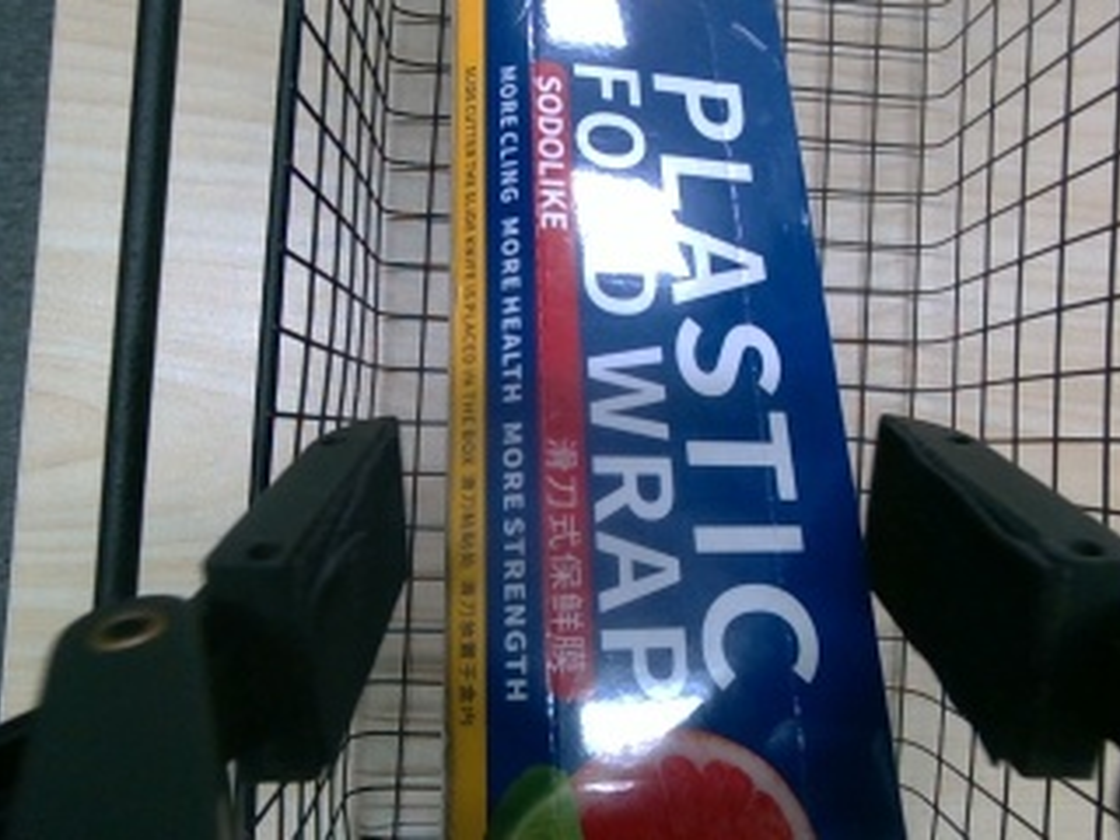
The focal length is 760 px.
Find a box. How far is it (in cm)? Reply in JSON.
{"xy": [663, 680], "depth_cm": 8.1}
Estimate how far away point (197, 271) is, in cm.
18.7
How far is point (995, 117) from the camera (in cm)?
19.9
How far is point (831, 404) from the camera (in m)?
0.093
